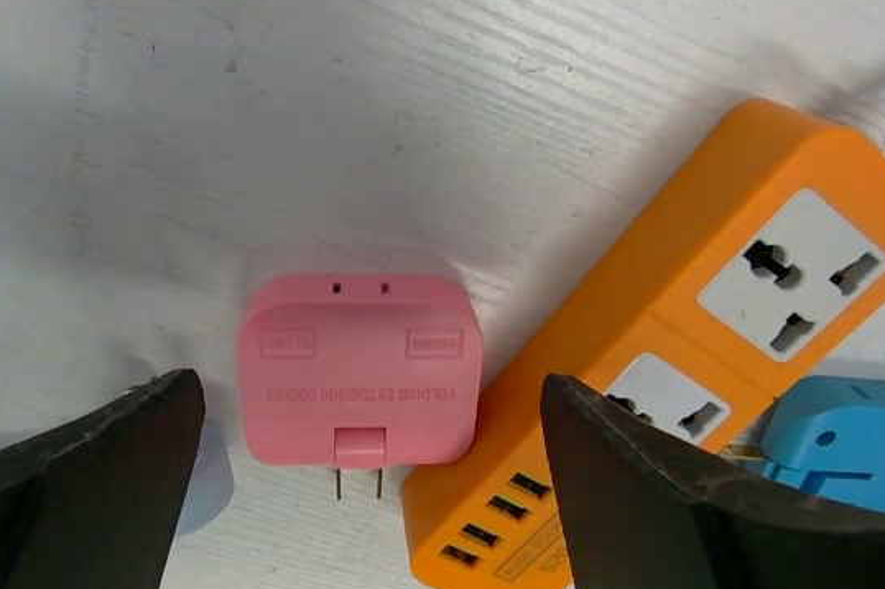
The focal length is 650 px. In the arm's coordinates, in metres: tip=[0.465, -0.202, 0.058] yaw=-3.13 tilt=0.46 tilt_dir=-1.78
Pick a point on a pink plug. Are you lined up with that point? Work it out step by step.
Pink plug: pixel (359, 366)
Spot straight below the gripper: (363, 347)
Offset right in the image ≈ -0.001 m
Offset up in the image ≈ -0.006 m
Image right, in the arm's axes = (cos(yaw), sin(yaw)) = (cos(-3.13), sin(-3.13)) = (-1.000, -0.012)
Image up, in the arm's axes = (-sin(yaw), cos(yaw)) = (0.012, -1.000)
Move = offset right × image right + offset up × image up = -0.001 × (-1.000, -0.012) + (-0.006) × (0.012, -1.000) = (0.001, 0.006) m
Goal = tip + move = (0.465, -0.202) + (0.001, 0.006) = (0.466, -0.196) m
Distance to move = √(0.001² + 0.006²) = 0.006 m
Lined up (within 0.02 m)? 0.006 < 0.02, so yes
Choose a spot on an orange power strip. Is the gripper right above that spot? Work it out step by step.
Orange power strip: pixel (787, 227)
Spot straight below the gripper: (363, 347)
Offset right in the image ≈ 0.094 m
Offset up in the image ≈ 0.035 m
Image right, in the arm's axes = (cos(yaw), sin(yaw)) = (cos(-3.13), sin(-3.13)) = (-1.000, -0.012)
Image up, in the arm's axes = (-sin(yaw), cos(yaw)) = (0.012, -1.000)
Move = offset right × image right + offset up × image up = 0.094 × (-1.000, -0.012) + 0.035 × (0.012, -1.000) = (-0.094, -0.036) m
Goal = tip + move = (0.465, -0.202) + (-0.094, -0.036) = (0.371, -0.238) m
Distance to move = √((-0.094)² + (-0.036)²) = 0.101 m
Lined up (within 0.02 m)? 0.101 ≥ 0.02, so no
